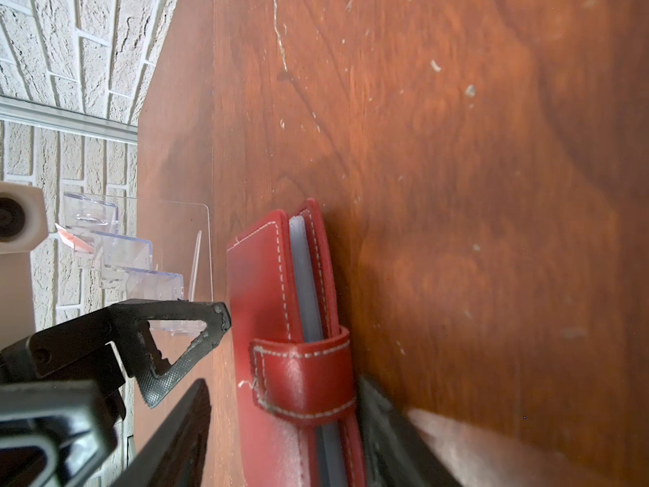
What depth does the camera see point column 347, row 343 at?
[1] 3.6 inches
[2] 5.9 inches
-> [1] 3.6 inches
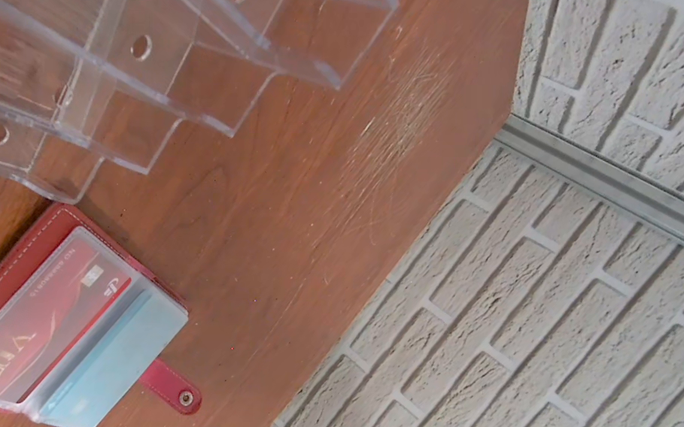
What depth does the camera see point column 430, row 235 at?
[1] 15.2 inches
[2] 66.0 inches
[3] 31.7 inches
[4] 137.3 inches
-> [3] 31.7 inches
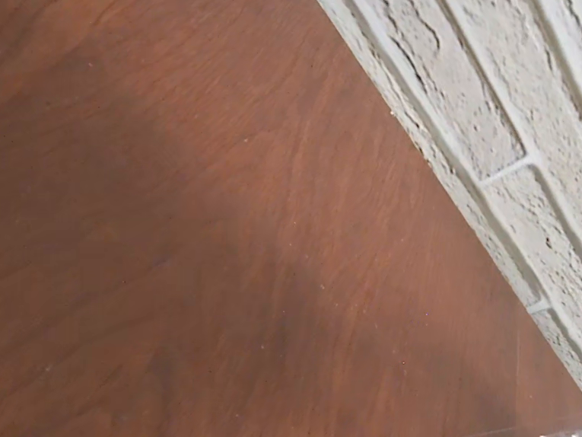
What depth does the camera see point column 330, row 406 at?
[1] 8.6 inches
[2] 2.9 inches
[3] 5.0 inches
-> [1] 8.6 inches
